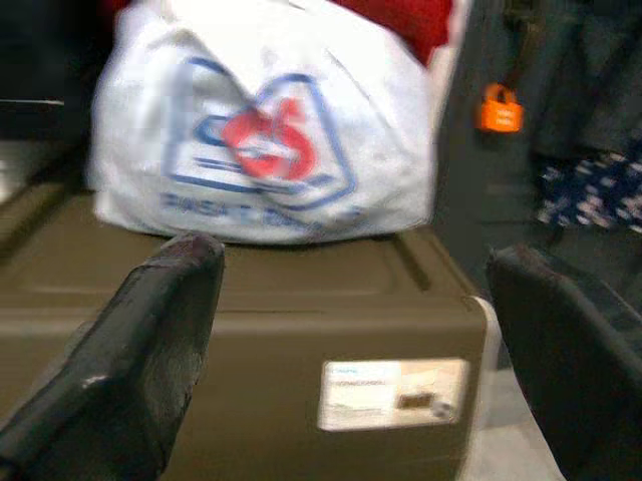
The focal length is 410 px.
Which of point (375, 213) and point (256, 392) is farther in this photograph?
point (375, 213)

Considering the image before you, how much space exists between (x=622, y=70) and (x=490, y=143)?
0.734 ft

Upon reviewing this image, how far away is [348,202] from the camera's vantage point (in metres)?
0.34

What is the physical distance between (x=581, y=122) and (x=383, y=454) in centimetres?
68.3

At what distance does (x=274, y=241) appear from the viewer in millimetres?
361

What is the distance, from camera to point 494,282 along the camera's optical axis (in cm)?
9.9

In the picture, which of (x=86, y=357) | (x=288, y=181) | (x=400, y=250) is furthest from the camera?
(x=400, y=250)

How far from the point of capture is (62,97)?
12.73 inches

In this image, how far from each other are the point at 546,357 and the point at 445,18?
39.9 centimetres

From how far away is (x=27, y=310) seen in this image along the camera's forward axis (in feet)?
0.86

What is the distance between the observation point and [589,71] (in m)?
0.69

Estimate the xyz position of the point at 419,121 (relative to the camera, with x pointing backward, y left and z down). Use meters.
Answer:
(-0.381, -0.094, -0.109)

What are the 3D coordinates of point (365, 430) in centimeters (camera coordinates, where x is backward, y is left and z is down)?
(-29.0, -3.3, 13.7)

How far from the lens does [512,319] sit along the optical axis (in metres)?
0.09

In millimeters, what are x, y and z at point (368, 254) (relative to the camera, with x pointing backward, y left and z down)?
(-383, -46, 16)

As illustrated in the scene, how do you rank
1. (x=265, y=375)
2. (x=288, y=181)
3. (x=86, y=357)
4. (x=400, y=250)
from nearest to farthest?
(x=86, y=357) → (x=265, y=375) → (x=288, y=181) → (x=400, y=250)

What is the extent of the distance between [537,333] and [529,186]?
34.99 inches

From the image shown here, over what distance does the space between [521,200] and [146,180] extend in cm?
79.8

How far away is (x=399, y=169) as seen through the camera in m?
0.36

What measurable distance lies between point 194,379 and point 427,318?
0.23 m

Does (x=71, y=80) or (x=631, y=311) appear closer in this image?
(x=631, y=311)

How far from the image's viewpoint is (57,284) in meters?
0.29

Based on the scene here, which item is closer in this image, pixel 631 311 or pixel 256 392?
pixel 631 311
